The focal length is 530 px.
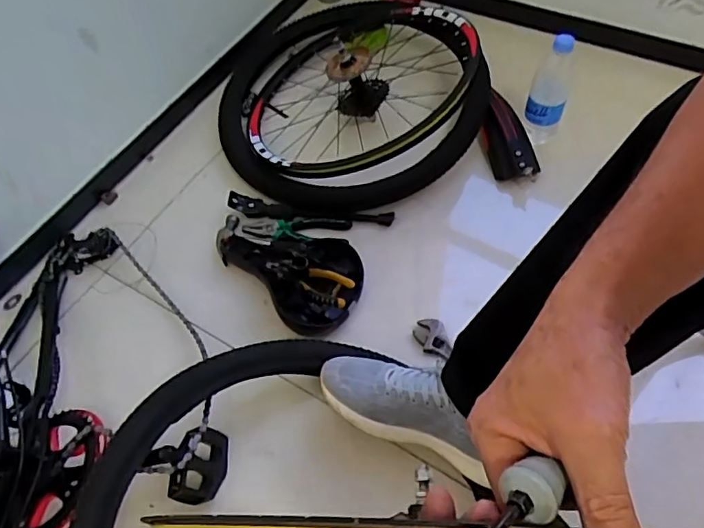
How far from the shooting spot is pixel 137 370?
81.8 cm

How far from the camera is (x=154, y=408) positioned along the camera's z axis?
0.65 meters

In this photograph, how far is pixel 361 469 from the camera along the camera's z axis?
742 mm

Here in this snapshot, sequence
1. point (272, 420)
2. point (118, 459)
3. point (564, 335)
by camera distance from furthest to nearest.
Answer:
1. point (272, 420)
2. point (118, 459)
3. point (564, 335)

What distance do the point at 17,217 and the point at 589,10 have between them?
109.4 centimetres

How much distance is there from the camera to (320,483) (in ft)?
2.39

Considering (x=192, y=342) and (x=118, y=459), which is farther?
(x=192, y=342)

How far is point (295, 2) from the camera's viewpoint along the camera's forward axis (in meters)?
1.19

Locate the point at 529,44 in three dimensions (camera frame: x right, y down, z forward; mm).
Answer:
(355, -438, 1068)

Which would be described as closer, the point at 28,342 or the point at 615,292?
the point at 615,292

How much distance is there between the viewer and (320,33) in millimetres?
1118

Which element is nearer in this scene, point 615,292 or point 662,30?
point 615,292

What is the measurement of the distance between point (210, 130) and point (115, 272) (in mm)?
333

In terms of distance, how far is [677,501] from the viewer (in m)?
0.69

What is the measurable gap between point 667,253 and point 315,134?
809 mm

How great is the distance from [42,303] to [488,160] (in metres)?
0.79

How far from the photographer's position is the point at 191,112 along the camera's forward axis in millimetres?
1047

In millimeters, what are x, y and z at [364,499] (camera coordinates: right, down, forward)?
(17, 317, 718)

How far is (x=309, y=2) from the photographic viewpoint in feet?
3.96

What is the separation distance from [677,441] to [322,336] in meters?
0.50

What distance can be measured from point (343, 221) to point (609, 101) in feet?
1.91

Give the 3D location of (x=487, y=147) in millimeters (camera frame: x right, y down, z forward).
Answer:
(243, -208, 957)

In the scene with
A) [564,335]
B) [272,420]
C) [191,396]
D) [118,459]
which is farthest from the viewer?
[272,420]
